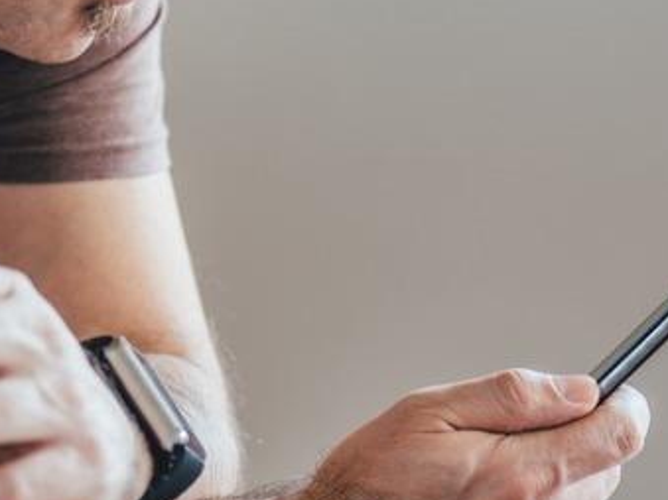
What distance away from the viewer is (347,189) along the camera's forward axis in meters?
1.87

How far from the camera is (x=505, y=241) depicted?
1.84 meters

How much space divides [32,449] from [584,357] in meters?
1.02

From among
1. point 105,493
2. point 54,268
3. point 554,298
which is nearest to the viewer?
point 105,493

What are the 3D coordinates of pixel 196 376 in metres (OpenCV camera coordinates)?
(-0.09, 0.09, 1.39)

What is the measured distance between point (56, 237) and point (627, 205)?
55cm

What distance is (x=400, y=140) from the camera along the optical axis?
185cm

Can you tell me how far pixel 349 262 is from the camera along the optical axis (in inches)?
73.8

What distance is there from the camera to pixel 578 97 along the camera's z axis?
71.5 inches

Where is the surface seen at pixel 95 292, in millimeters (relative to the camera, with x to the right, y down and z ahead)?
(-167, 30, 1456)

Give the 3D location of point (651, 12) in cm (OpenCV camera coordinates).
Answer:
(28, -21, 180)

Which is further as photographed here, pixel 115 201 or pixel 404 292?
pixel 404 292

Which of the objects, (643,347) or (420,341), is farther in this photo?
(420,341)

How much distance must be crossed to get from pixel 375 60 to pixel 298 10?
0.08 metres

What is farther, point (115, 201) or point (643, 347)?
point (115, 201)

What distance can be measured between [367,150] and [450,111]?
0.08 meters

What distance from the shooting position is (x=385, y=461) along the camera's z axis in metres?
1.01

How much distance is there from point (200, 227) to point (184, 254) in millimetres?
380

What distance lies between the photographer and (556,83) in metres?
1.82

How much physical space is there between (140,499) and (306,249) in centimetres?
91

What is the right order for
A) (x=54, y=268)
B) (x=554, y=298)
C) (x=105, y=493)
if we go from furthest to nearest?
(x=554, y=298)
(x=54, y=268)
(x=105, y=493)

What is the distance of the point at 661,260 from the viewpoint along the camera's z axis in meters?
1.81

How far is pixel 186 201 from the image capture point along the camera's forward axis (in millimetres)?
1898
